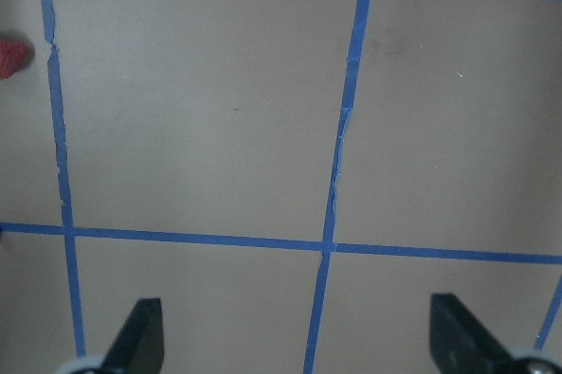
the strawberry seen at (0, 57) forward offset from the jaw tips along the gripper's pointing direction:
0.186 metres.
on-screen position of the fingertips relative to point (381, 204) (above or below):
Below.
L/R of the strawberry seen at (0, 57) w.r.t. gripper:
Left.
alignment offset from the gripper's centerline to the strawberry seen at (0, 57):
Left by 0.213 metres and up by 0.109 metres.
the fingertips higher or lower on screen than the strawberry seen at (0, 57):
Lower.
